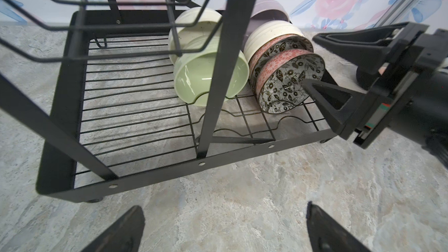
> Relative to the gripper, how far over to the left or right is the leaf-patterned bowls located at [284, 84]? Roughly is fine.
Right 4 in.
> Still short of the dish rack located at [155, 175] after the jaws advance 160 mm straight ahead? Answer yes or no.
No.
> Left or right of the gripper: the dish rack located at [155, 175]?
Left.
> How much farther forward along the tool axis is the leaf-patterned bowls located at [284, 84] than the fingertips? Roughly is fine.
9 in.
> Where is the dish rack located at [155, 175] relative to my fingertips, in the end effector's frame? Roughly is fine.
Left 3 in, down 2 in, forward 3 in.
